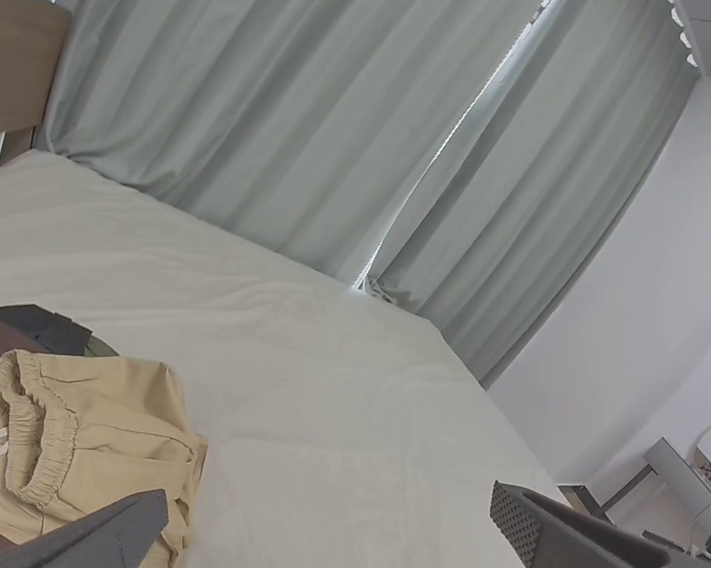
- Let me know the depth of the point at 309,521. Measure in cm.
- 44.6 cm.
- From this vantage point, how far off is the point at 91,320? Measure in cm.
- 50.1 cm.
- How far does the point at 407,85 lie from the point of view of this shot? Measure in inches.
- 50.6 in.
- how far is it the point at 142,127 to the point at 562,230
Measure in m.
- 2.106 m.
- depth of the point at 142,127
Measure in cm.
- 103.9 cm.
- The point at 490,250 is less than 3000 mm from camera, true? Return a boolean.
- True
